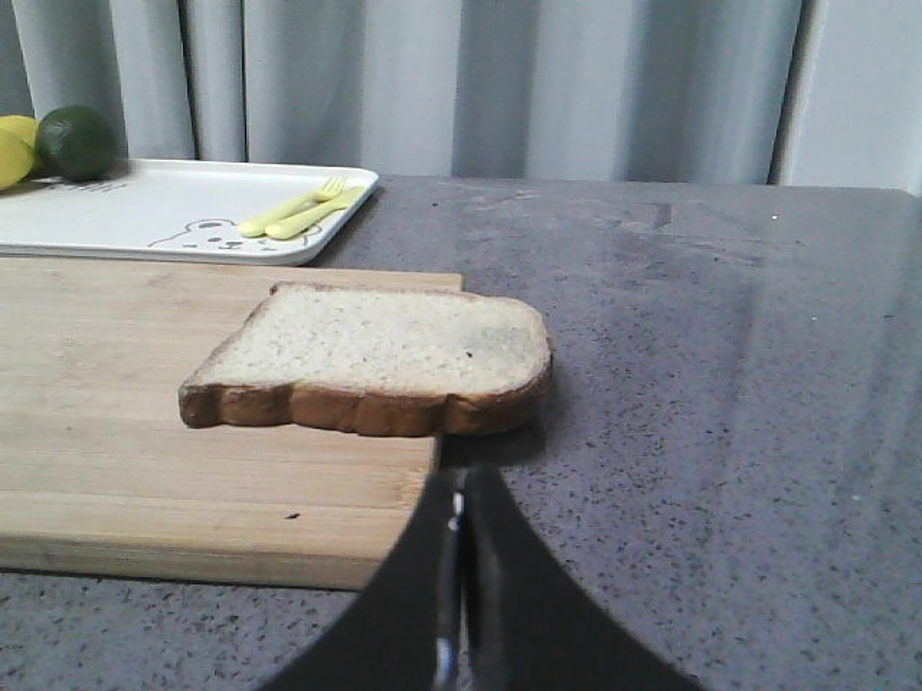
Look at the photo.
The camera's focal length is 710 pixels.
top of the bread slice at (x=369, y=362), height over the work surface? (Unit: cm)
roughly 3.4 cm

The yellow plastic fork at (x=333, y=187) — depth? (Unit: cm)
roughly 64.5 cm

